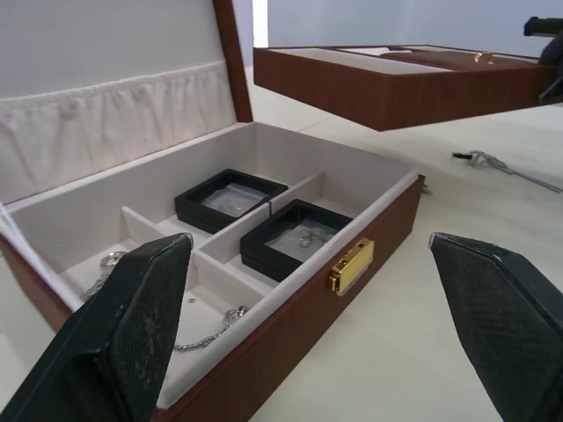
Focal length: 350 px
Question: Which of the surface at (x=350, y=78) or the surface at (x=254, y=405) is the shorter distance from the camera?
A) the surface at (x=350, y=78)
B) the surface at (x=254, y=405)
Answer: B

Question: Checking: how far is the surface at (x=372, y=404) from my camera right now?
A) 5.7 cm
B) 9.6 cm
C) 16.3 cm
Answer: C

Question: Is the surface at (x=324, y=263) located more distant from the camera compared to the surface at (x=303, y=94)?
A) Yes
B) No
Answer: B

